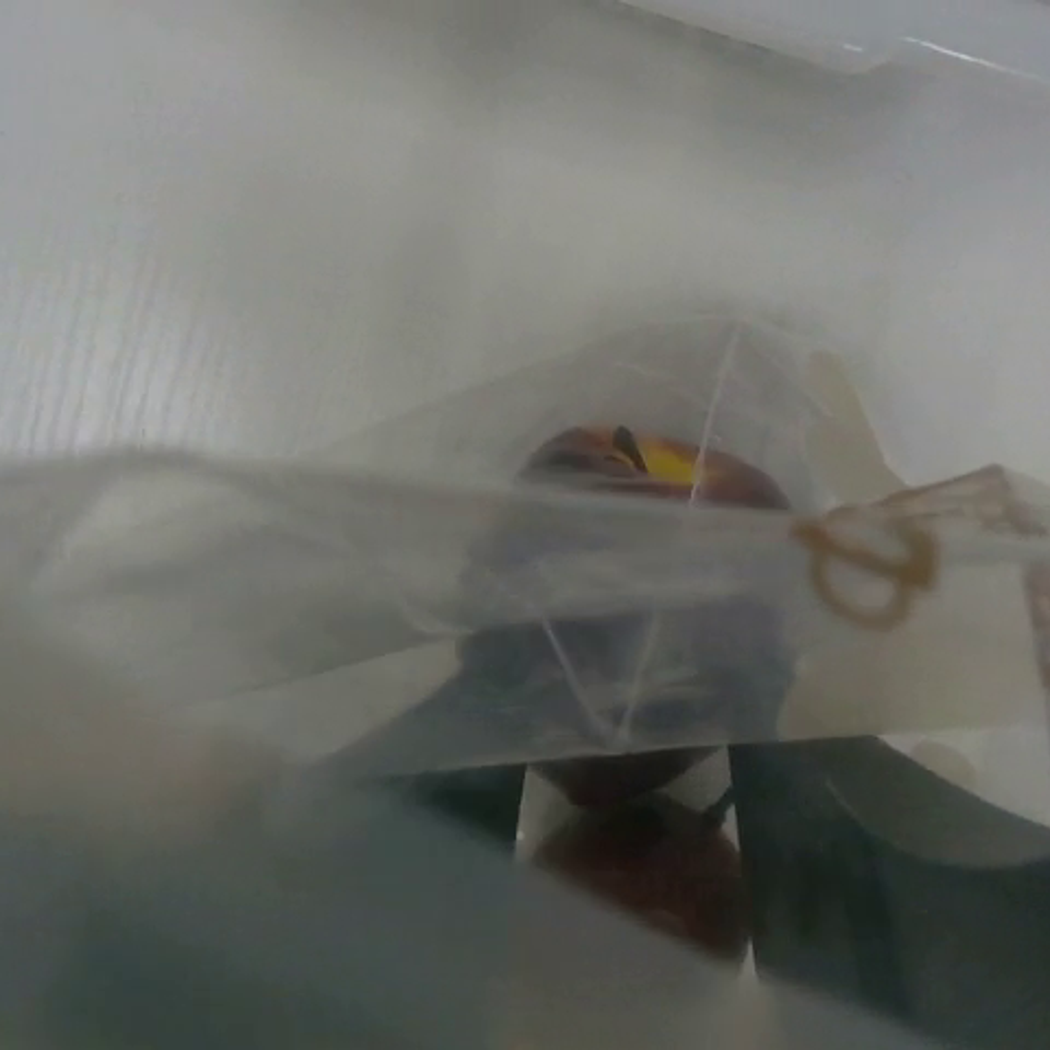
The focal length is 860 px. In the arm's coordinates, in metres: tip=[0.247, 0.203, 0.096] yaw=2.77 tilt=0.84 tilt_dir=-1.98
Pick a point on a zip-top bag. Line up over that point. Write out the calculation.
Zip-top bag: at (276, 569)
Spot straight below the gripper: (615, 596)
Gap right in the image: about -0.090 m
Gap up in the image: about 0.007 m
Image right, in the arm's axes = (cos(yaw), sin(yaw)) = (cos(2.77), sin(2.77)) = (-0.932, 0.363)
Image up, in the arm's axes = (-sin(yaw), cos(yaw)) = (-0.363, -0.932)
Move = gap right * image right + gap up * image up = -0.090 * (-0.932, 0.363) + 0.007 * (-0.363, -0.932) = (0.081, -0.039) m
Target = tip + move = (0.247, 0.203) + (0.081, -0.039) = (0.328, 0.164) m
Distance to move = sqrt(0.081^2 + (-0.039)^2) = 0.090 m
Already lined up (within 0.02 m)? 0.090 >= 0.02, so no
